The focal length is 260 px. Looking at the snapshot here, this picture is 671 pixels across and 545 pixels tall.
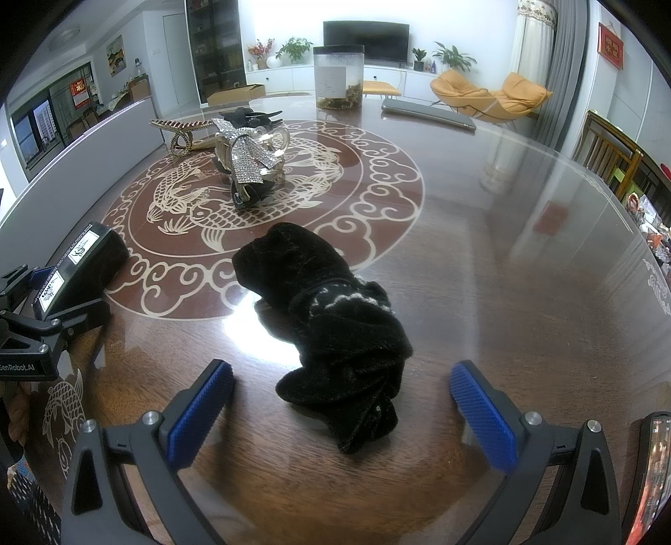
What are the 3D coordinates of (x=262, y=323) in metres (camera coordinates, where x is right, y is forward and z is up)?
(-0.043, 0.138, -0.021)

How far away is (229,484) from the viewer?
86mm

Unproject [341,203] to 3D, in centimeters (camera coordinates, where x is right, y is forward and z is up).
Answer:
(0.2, 20.1, 6.7)

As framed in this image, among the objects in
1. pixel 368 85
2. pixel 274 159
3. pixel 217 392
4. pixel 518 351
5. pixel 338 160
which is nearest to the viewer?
pixel 217 392

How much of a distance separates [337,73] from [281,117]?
12.4 cm

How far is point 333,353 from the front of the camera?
0.316 ft

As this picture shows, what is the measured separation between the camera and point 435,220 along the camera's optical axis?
0.622ft

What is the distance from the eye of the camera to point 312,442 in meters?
0.10

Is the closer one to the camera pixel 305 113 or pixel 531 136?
pixel 305 113

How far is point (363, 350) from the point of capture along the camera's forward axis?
3.81 inches

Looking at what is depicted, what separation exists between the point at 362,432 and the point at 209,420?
64mm

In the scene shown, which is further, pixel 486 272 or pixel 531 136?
pixel 531 136

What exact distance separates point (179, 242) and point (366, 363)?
17.7cm

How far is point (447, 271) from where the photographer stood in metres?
0.16

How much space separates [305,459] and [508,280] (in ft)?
0.55

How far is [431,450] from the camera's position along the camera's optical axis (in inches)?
3.80

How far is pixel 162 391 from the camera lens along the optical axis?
0.11 meters

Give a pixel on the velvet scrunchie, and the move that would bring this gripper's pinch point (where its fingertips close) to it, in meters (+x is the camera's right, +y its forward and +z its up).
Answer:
[331, 330], offset (-0.004, -0.031, 0.019)
